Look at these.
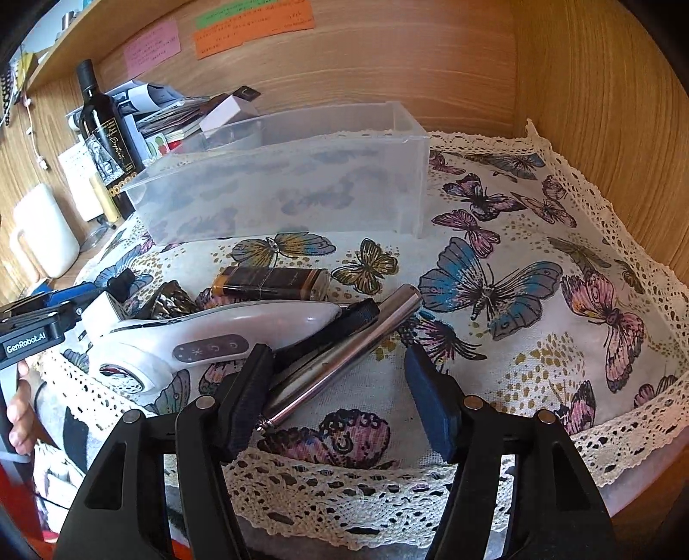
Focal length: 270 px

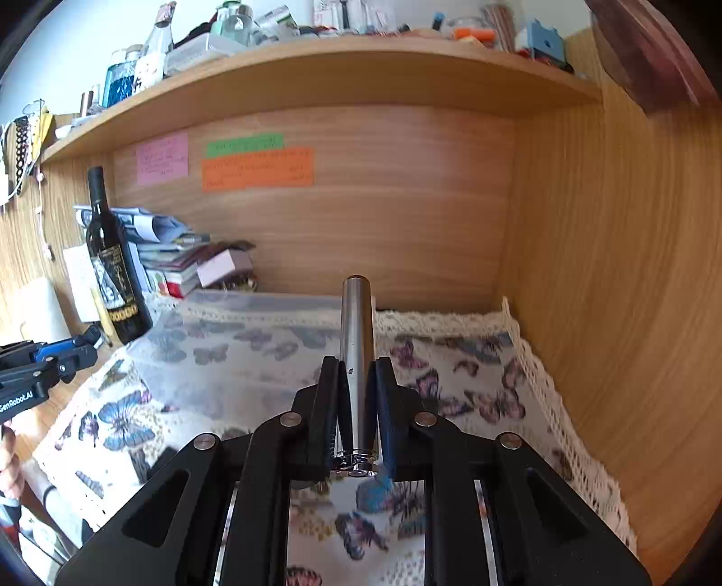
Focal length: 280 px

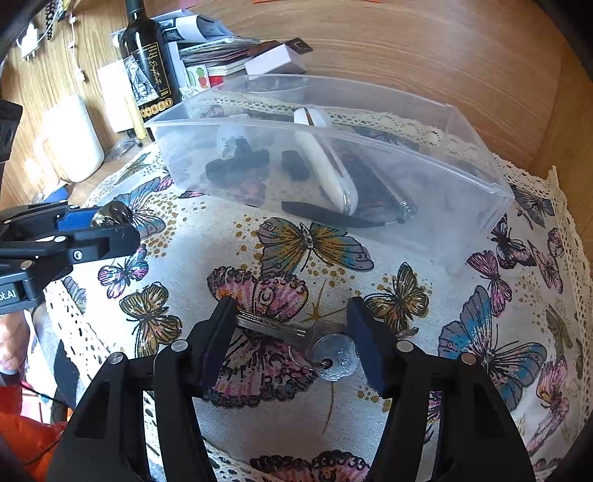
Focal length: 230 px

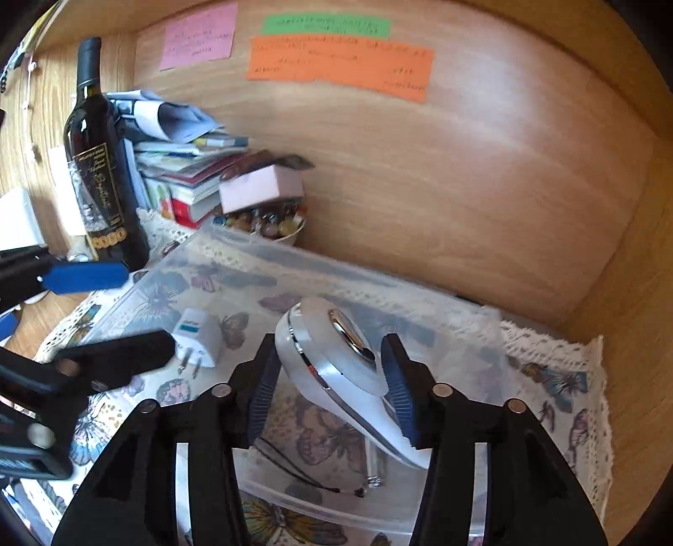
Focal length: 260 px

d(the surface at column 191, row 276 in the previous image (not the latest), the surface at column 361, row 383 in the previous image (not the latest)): 120 mm
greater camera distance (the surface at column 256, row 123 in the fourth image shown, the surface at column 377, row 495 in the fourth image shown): The surface at column 256, row 123 in the fourth image shown
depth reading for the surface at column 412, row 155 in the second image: 368 mm
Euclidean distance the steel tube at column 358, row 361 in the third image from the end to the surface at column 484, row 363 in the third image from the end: 282 mm
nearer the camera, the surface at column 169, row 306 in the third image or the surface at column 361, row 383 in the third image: The surface at column 361, row 383 in the third image
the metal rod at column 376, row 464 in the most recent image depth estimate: 136 mm
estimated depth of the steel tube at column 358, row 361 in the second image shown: 114 mm
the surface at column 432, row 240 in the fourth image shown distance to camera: 290 mm
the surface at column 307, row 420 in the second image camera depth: 81 mm
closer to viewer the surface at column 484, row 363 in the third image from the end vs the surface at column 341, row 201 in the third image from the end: The surface at column 484, row 363 in the third image from the end
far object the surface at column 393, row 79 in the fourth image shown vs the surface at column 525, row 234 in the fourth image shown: The surface at column 525, row 234 in the fourth image shown
